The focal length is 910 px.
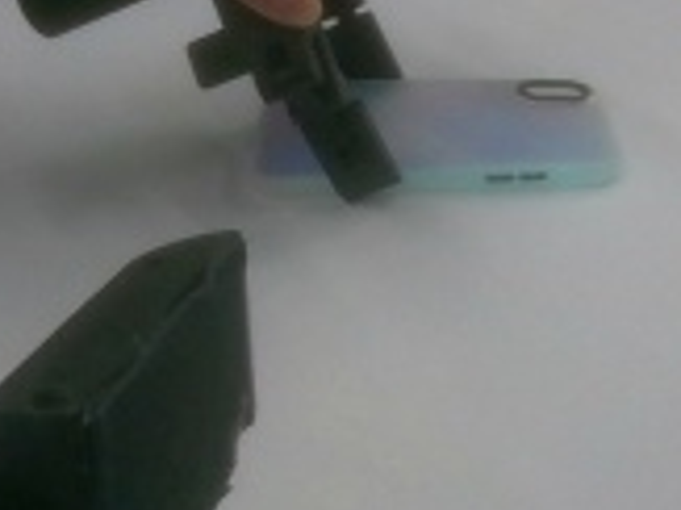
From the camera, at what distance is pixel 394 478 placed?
0.801ft

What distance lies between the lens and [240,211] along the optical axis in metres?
0.353

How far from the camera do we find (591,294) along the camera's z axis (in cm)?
29.6

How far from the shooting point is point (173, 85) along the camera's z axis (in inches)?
17.41

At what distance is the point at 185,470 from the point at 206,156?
1.034 ft

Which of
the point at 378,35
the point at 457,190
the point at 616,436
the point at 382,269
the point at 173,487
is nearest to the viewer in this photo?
the point at 173,487

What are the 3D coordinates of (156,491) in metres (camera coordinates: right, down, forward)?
(-0.014, 0.019, 0.077)

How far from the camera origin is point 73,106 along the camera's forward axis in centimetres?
43.0

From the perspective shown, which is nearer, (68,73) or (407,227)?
(407,227)

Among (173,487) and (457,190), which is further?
(457,190)

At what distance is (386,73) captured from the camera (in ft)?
1.337

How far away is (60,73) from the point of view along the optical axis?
1.508 feet

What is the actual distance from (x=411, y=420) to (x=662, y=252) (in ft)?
0.382

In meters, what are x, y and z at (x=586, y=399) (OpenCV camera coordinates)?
(0.072, 0.042, 0.259)

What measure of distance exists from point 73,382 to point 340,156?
0.268 m

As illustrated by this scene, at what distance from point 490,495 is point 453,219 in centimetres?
12.8

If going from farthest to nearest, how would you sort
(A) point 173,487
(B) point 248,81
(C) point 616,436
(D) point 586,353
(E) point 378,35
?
(B) point 248,81 > (E) point 378,35 > (D) point 586,353 > (C) point 616,436 > (A) point 173,487

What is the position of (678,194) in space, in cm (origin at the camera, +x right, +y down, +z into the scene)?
(13.3, -2.4, 34.0)

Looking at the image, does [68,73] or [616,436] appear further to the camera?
[68,73]

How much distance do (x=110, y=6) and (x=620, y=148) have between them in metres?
0.207

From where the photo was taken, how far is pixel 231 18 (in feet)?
1.019

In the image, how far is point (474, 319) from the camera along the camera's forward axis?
0.292 meters

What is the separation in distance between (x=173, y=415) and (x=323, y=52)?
0.245m
